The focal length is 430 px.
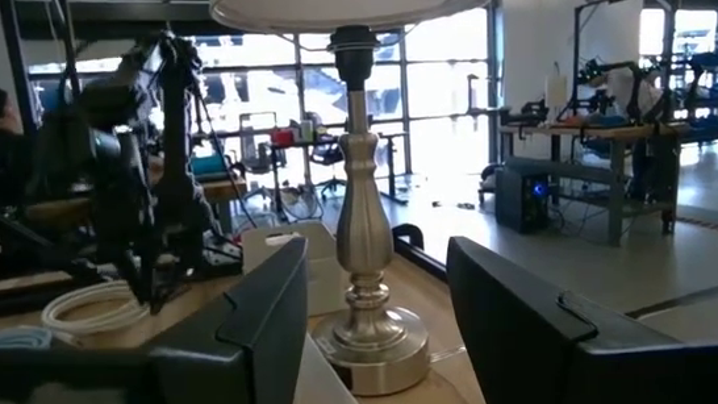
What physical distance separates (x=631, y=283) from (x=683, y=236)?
1.047m

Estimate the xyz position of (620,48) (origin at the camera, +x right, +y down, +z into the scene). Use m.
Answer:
(2.242, -1.324, 3.694)

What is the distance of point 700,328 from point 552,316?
251.7 cm

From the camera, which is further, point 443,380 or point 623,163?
point 623,163

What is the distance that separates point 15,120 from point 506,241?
3.013 metres

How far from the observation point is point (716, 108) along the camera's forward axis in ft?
11.910

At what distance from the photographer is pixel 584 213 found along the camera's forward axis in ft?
11.499

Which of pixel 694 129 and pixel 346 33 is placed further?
pixel 694 129

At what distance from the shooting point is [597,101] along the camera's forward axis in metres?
3.349

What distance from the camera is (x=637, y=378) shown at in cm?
5.3

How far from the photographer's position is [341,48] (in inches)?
15.66

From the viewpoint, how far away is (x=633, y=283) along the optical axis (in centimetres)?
245.9

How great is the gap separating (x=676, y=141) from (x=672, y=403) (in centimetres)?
398.5

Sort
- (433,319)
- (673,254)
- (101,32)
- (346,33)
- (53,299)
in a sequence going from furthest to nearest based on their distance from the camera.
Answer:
(101,32) > (673,254) > (53,299) > (433,319) > (346,33)

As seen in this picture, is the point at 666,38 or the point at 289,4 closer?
the point at 289,4

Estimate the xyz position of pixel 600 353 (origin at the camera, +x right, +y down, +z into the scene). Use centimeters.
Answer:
(3.2, 2.0, 5.9)

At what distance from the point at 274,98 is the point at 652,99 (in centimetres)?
331.4

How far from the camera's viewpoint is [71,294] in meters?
0.641

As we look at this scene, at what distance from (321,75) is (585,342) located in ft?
15.273

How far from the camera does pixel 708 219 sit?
3361mm

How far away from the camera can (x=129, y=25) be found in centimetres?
416.3

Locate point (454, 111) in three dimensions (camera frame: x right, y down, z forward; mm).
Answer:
(1028, -985, 4666)

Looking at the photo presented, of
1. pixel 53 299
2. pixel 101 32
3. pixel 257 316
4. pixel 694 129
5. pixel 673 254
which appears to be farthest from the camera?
pixel 101 32
